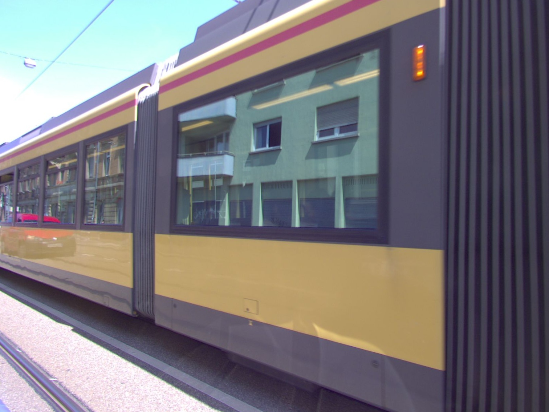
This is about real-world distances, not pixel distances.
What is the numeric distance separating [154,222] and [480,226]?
2967 mm

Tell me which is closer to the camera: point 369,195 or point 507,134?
point 507,134

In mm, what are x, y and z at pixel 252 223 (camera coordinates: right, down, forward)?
(-180, 135, 2885)

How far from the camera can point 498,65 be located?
1.86 metres

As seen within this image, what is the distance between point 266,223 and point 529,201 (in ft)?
5.45

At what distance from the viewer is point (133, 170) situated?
174 inches

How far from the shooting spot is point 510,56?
1.92m

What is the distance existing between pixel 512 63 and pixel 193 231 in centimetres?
275

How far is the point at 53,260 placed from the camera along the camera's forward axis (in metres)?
5.90

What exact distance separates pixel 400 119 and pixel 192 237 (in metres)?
2.81

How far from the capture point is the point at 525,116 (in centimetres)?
174

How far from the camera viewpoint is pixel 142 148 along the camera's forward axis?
4.49m

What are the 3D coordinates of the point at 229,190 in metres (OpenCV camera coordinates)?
(-0.42, -0.14, 3.36)

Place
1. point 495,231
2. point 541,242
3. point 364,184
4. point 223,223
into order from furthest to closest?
point 223,223, point 364,184, point 495,231, point 541,242

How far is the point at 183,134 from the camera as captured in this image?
369 centimetres

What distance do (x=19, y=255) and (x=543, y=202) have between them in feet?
28.0

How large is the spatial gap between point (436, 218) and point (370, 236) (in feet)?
1.26

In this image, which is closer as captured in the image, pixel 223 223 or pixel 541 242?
pixel 541 242

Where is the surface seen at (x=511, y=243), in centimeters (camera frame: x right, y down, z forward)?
(113, 18, 176)

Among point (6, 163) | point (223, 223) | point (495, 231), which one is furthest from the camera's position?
point (6, 163)

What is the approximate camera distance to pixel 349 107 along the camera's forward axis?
2.29m

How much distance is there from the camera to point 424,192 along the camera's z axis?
2133 mm

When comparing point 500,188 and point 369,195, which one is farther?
point 369,195
